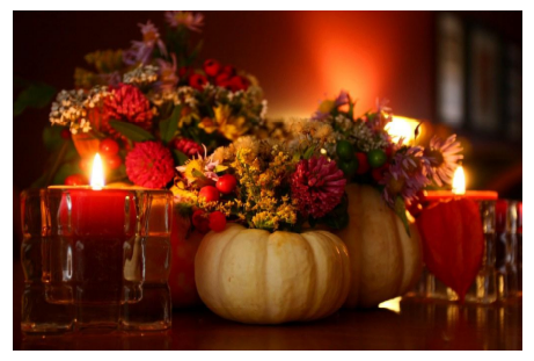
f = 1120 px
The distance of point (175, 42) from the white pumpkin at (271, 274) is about 27.7 centimetres.
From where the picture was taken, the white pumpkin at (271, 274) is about 62.7 centimetres away.
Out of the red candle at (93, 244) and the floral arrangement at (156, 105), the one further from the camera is the floral arrangement.
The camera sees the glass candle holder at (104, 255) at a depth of 59.7 centimetres.
